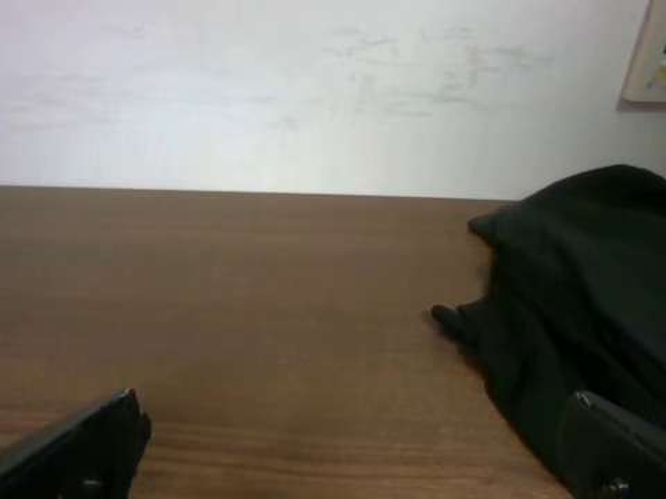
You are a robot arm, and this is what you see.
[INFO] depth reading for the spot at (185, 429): 29.3 cm
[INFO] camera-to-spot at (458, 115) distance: 56.4 cm
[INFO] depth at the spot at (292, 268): 46.3 cm
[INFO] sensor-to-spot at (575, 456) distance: 8.7 cm
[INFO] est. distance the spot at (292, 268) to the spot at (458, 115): 29.4 cm
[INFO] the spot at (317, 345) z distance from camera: 36.2 cm
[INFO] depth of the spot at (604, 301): 36.1 cm
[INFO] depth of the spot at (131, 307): 40.7 cm
